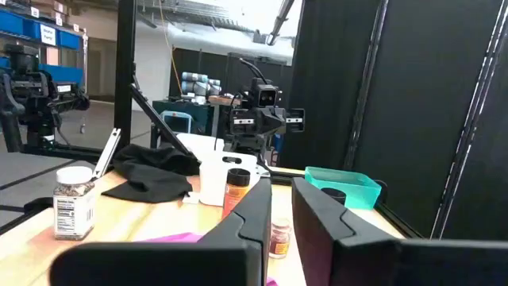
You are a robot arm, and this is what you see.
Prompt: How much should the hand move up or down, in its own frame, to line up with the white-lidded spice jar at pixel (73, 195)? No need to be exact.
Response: It's 15 cm down.

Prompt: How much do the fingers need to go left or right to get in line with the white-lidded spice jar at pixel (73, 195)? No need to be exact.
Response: 28 cm left.

